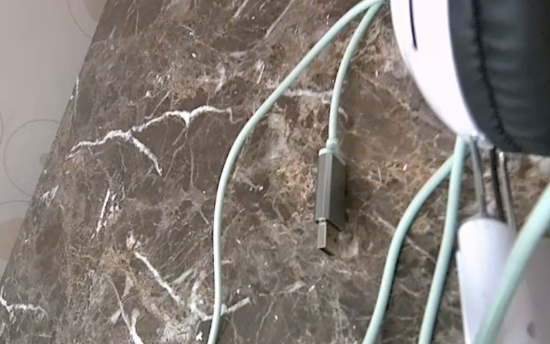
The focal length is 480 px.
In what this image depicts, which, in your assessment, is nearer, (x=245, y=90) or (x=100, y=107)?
(x=245, y=90)

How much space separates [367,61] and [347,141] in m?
0.043

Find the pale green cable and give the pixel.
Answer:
(218, 244)

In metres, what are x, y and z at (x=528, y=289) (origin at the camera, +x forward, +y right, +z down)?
(0.116, 0.063, 0.028)

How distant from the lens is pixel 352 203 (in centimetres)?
23.1

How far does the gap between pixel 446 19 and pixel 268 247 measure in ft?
0.555

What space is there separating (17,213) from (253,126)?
49.5 cm

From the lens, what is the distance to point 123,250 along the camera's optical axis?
1.264 feet

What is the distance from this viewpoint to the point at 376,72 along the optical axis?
248 mm

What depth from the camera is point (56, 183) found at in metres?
0.560

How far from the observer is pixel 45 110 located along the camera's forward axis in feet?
2.197

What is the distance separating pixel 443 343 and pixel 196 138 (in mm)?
234

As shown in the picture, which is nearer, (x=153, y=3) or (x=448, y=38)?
(x=448, y=38)

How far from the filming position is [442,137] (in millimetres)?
207

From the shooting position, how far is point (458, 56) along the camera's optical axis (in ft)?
0.393

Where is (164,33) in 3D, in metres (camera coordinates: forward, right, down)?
(0.465, -0.103, -0.120)

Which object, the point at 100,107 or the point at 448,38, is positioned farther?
the point at 100,107

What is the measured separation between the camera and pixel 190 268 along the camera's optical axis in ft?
1.017
